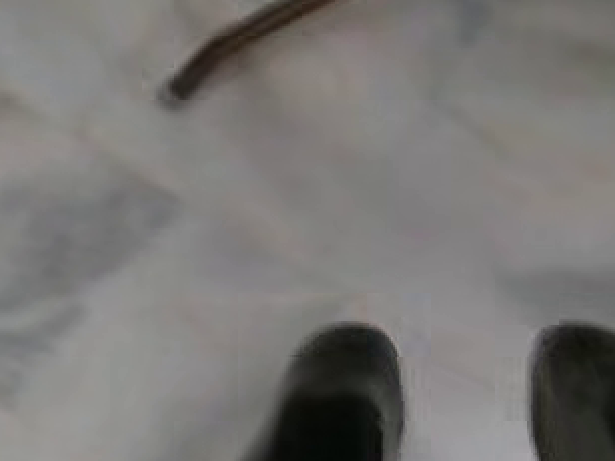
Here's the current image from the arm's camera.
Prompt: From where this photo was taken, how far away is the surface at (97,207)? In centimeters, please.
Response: Approximately 79.1 cm.

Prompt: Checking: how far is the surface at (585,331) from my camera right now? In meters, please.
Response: Somewhere near 0.090 m.

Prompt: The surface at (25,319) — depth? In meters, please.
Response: 0.758 m from the camera.

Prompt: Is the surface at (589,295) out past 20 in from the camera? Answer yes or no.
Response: Yes

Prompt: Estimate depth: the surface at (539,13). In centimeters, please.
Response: Close to 79.2 cm.

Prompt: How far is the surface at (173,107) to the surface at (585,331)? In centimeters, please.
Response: That's roughly 75.1 cm.

